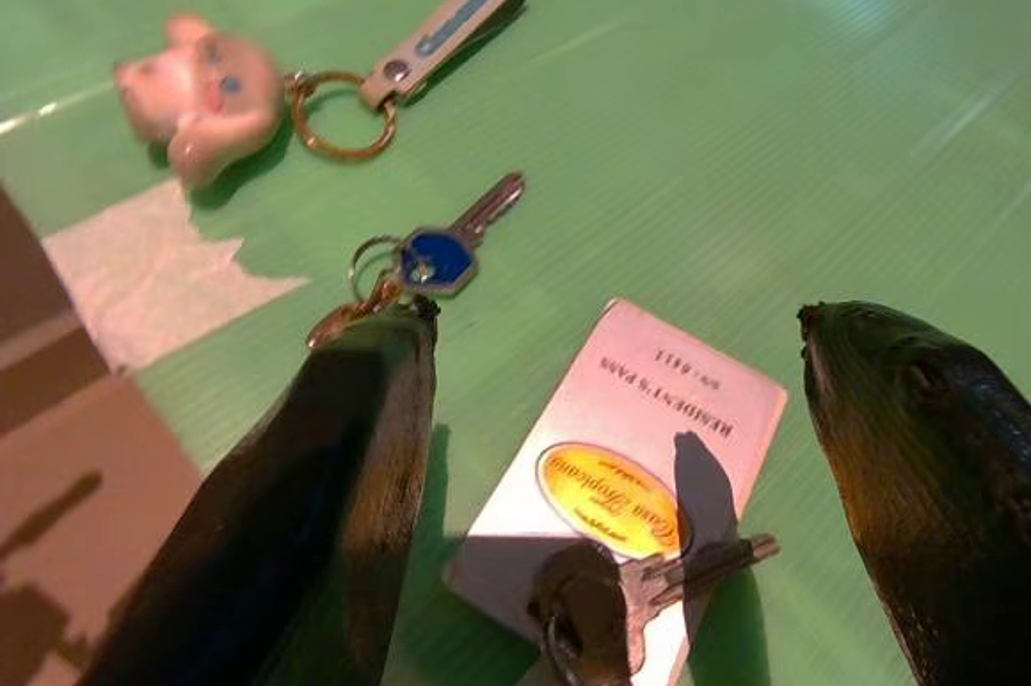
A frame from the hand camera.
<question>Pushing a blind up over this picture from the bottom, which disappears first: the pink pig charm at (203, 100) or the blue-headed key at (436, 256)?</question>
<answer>the blue-headed key</answer>
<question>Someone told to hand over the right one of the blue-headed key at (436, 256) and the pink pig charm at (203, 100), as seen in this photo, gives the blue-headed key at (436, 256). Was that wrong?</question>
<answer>no</answer>
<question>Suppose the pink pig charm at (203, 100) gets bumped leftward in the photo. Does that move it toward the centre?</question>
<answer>no</answer>
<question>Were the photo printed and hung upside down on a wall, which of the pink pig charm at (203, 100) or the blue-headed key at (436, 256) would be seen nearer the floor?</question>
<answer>the pink pig charm</answer>
